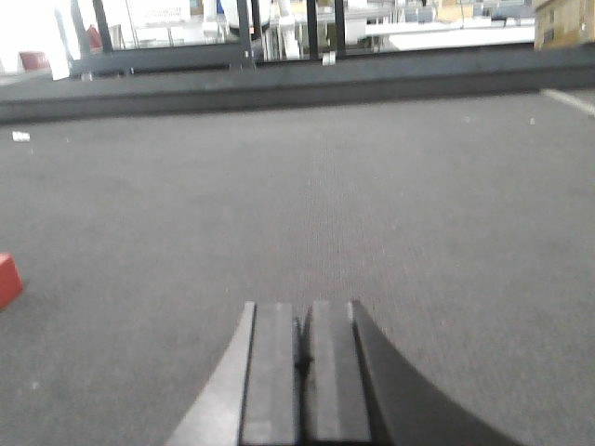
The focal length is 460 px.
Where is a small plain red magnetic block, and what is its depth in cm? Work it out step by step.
Pixel: (11, 285)
Edges: (11, 255), (11, 300)
Size in pixels = 300 - 255 = 45 px
Actual size ≈ 3.7 cm
Distance from the camera = focal length × actual size / size in pixels = 460 × 3.7 / 45 = 37.8 cm
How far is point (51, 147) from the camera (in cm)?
79.6
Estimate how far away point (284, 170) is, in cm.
61.9
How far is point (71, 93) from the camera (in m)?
0.96
